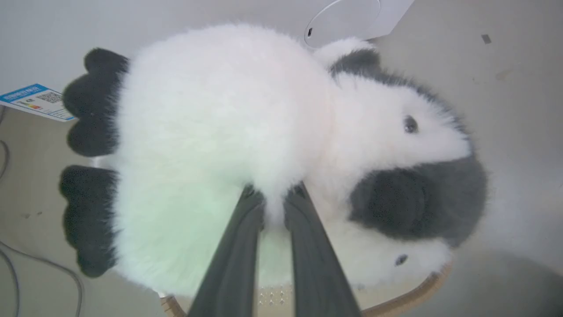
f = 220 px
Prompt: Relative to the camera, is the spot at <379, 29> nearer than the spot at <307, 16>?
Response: No.

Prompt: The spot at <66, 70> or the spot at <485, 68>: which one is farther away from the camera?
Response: The spot at <485, 68>.

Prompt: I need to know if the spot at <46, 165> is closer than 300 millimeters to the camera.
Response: No.

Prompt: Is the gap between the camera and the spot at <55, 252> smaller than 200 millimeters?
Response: No.

